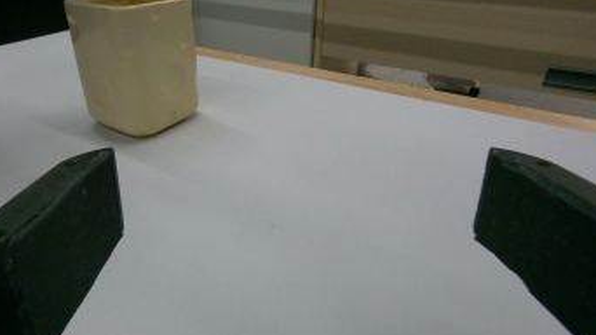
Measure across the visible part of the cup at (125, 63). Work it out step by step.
True span ≈ 9.8 cm
Endpoints: (78, 69), (196, 56)
Span in pixels = sqrt((196 - 78)^2 + (69 - 56)^2) = 119 px
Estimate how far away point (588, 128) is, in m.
0.392
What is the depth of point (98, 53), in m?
0.293
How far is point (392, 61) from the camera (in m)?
1.458
